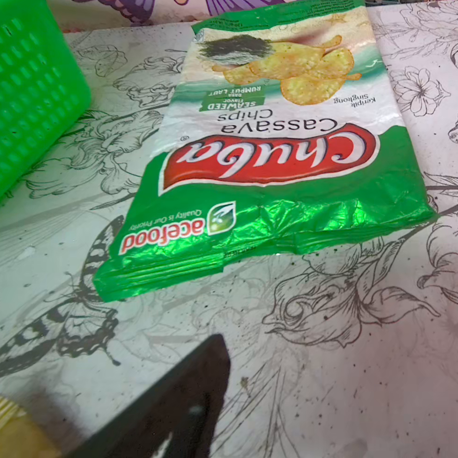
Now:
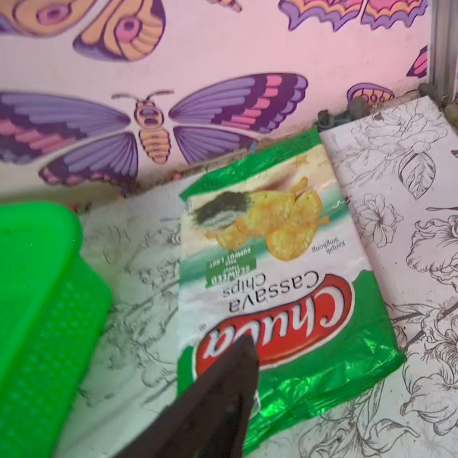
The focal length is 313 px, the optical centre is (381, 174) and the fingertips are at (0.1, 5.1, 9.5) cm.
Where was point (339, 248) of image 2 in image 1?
[367, 103]
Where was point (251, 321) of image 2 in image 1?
[245, 143]
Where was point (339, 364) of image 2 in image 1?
[348, 201]
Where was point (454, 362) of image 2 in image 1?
out of view
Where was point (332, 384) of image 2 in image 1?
[334, 224]
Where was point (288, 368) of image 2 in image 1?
[281, 191]
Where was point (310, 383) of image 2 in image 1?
[305, 213]
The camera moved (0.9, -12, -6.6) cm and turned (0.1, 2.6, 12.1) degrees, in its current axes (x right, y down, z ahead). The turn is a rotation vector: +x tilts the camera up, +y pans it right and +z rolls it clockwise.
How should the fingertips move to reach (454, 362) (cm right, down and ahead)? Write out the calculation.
Same point in image 1: out of view, so can't triangulate
Depth by eye ≈ 26.2 cm
Right of the camera ≈ 6.2 cm
Down from the camera ≈ 14.7 cm
From the fingertips = (right, down, depth) − fingertips = (6.2, 14.7, 26.2) − (0.1, 5.1, 9.5) = (6.1, 9.6, 16.7) cm
Between the fingers? no
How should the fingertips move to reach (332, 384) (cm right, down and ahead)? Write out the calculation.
Same point in image 1: (334, 224)
Lens distortion: small, but non-square pixels can throw off triangulation
Depth by eye ≈ 24.6 cm
Right of the camera ≈ -3.8 cm
Down from the camera ≈ 15.4 cm
From the fingertips = (right, down, depth) − fingertips = (-3.8, 15.4, 24.6) − (0.1, 5.1, 9.5) = (-3.9, 10.3, 15.1) cm
Between the fingers? no
